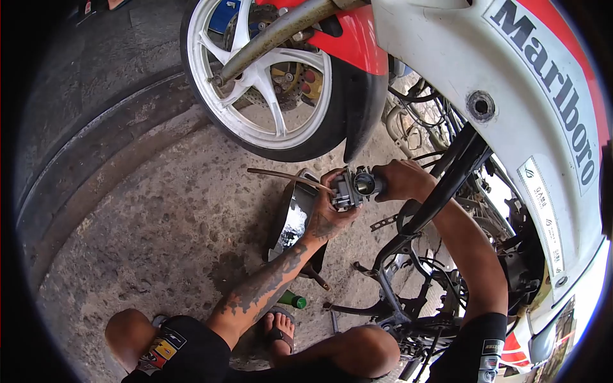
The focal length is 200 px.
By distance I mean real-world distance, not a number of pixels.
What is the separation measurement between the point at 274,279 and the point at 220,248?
0.29 metres

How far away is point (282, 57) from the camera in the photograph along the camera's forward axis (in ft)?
1.02

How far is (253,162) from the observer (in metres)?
0.63

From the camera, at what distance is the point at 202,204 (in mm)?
508

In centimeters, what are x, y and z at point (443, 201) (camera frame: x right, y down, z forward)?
(17.4, 1.5, 22.9)

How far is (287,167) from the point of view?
70.6 cm

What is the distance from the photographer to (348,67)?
23.7 cm

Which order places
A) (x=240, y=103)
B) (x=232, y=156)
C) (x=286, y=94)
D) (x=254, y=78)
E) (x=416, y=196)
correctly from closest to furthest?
1. (x=416, y=196)
2. (x=254, y=78)
3. (x=286, y=94)
4. (x=232, y=156)
5. (x=240, y=103)

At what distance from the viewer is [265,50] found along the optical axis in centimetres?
23.5

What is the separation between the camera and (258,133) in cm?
53.0

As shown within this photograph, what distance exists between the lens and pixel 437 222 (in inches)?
10.98

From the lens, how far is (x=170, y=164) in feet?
1.52

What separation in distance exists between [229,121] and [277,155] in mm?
201

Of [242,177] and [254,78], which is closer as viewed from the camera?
[254,78]

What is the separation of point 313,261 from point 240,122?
47.9 centimetres

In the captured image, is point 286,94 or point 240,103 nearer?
point 286,94

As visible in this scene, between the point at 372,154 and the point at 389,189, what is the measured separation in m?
0.68

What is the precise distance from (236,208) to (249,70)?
0.40 metres

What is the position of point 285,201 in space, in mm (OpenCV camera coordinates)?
(-91, 32, 582)

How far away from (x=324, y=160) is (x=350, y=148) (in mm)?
459

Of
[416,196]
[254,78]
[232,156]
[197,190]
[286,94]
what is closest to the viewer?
[416,196]

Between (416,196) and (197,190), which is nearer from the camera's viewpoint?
(416,196)

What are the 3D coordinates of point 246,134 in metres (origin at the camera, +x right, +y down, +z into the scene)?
(-0.205, -0.165, 0.538)
